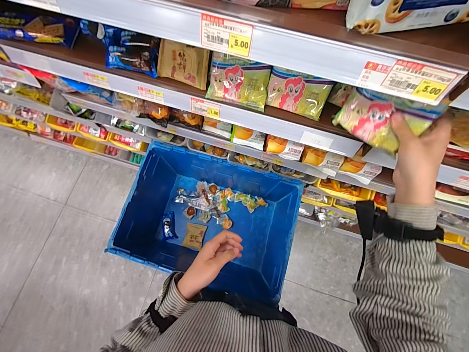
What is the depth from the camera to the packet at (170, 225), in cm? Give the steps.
Opposite edges: (167, 212), (172, 239)
Physical span across the line of sight ≈ 12.6 cm
Apparent span = √((172 - 167)² + (239 - 212)²) = 27 px
Focal length ≈ 210 px
Depth = focal length · physical span / apparent span = 210 · 12.6 / 27 = 98.0 cm
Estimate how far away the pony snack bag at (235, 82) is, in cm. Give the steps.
Opposite edges: (210, 74), (267, 88)
Physical span across the line of sight ≈ 12.6 cm
Apparent span = √((267 - 210)² + (88 - 74)²) = 59 px
Depth = focal length · physical span / apparent span = 210 · 12.6 / 59 = 44.8 cm
